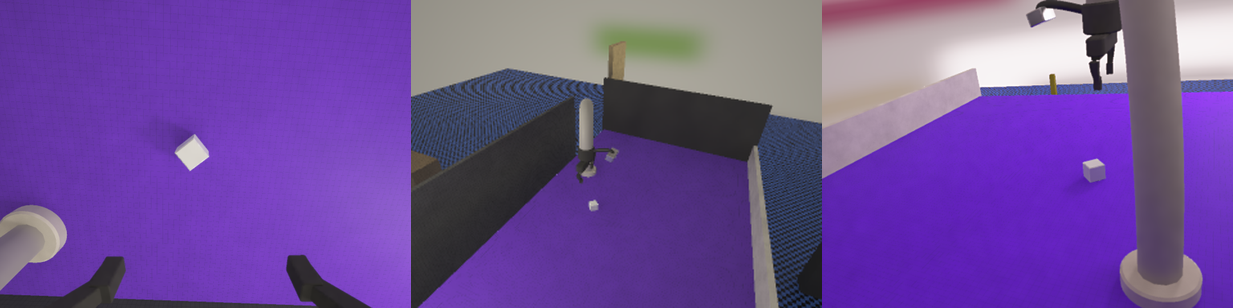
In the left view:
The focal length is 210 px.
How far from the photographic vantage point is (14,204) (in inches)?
12.40

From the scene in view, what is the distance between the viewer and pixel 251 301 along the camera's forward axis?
1.214 ft

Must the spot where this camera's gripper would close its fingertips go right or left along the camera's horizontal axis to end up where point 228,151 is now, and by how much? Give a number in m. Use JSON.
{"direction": "right", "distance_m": 0.032}

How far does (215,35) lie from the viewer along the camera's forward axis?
256 mm

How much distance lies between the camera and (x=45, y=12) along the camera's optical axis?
24.8 cm

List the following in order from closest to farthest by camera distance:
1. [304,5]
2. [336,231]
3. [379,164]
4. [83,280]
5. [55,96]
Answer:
[304,5] → [55,96] → [379,164] → [336,231] → [83,280]

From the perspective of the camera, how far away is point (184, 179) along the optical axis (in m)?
0.307

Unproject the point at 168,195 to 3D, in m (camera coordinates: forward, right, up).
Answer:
(0.313, -0.055, -0.062)

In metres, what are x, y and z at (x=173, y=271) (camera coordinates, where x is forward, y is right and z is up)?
(0.351, -0.053, -0.197)

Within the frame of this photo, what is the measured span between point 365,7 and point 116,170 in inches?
14.92

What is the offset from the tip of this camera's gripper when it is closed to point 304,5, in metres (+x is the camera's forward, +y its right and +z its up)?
(0.122, 0.117, 0.242)

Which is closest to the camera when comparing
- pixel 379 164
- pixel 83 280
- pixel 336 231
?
pixel 379 164

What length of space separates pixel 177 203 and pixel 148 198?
0.045m

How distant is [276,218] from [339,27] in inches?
10.66

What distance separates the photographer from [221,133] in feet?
0.946

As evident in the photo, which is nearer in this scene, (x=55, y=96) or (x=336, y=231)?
(x=55, y=96)

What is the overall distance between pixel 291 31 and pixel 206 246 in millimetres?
327

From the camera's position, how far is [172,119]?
0.283 meters

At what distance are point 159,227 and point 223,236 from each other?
104 mm

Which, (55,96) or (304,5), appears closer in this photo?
(304,5)

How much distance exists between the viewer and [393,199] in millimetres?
318

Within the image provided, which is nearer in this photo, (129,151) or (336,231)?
(129,151)

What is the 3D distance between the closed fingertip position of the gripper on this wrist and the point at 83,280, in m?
0.343

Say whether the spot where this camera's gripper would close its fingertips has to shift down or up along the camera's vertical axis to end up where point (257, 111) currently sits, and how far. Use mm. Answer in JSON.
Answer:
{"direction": "up", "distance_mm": 122}

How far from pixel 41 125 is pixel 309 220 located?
41.2cm

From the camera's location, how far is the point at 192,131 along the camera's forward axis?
0.943 feet

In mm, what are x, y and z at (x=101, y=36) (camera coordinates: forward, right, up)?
(255, -127, 143)
